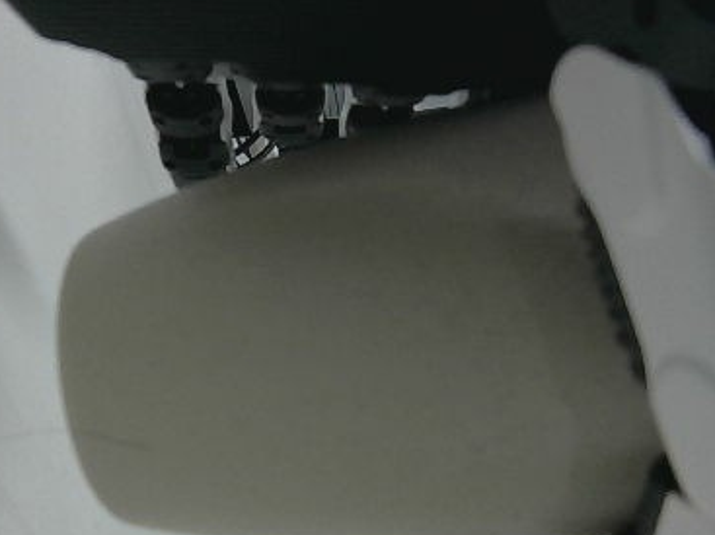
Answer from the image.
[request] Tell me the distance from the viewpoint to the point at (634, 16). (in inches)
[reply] 2.9 inches
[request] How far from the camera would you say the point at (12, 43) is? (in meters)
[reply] 0.346 meters
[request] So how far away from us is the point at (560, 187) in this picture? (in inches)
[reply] 4.2 inches
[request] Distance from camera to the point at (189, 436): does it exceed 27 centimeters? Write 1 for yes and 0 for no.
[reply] 0
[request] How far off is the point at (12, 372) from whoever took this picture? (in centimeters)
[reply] 31.6 centimeters
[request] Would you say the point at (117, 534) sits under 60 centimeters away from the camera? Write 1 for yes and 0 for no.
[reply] 1
